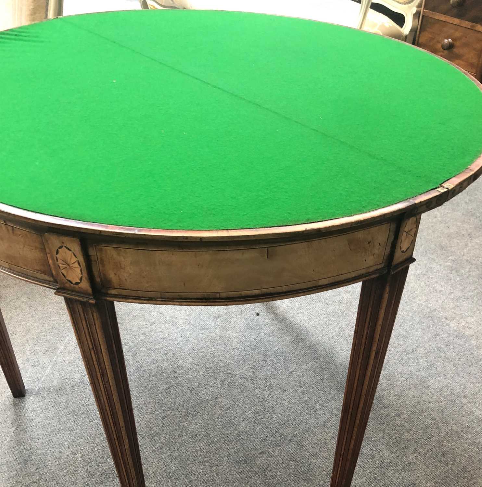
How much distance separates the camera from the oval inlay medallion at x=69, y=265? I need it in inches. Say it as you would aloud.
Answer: forty-five inches
